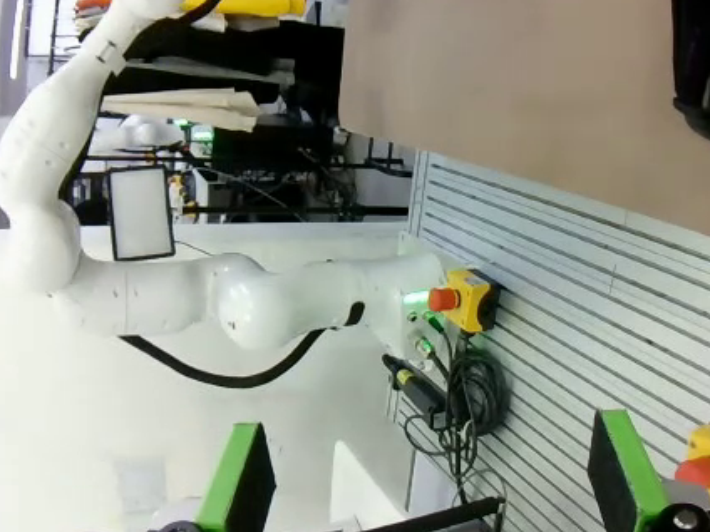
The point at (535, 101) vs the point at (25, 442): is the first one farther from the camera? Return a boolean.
False
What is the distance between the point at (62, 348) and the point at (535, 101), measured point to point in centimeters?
106.2
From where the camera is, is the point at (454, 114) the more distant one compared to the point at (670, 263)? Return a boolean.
True
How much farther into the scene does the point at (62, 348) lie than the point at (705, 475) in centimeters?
70.3
